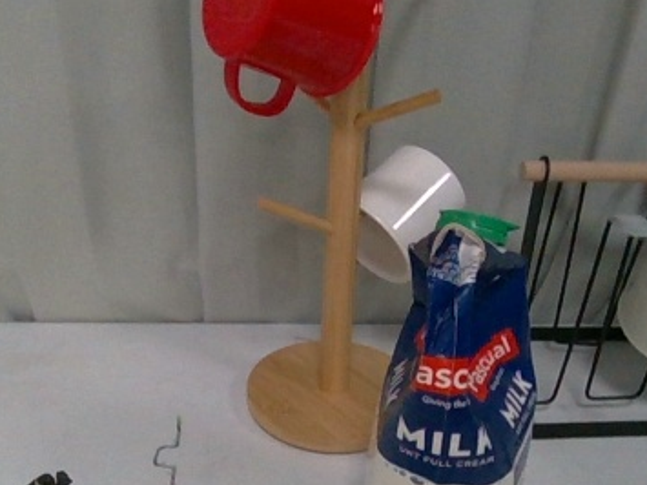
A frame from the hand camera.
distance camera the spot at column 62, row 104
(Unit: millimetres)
Approximately 501mm.
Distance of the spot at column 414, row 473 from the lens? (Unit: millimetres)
The depth is 311mm.
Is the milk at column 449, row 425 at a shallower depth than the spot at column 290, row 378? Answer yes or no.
yes
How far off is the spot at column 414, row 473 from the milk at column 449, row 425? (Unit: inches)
Close to 1.3in.
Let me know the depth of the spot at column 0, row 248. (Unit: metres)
Somewhere near 0.564m.
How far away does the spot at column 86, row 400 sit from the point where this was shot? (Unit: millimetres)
About 518mm.
